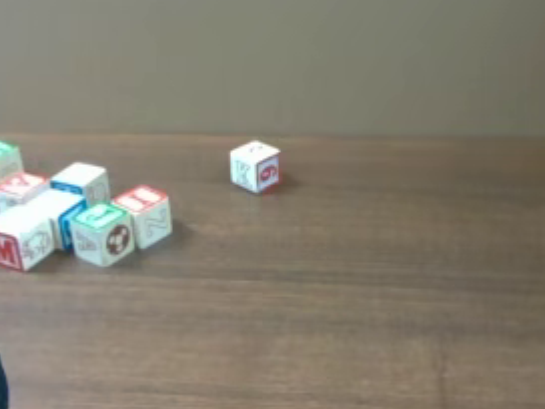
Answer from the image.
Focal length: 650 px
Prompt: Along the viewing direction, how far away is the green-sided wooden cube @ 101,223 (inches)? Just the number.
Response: 16.9

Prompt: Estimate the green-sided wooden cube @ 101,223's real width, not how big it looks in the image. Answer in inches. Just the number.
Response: 1.5

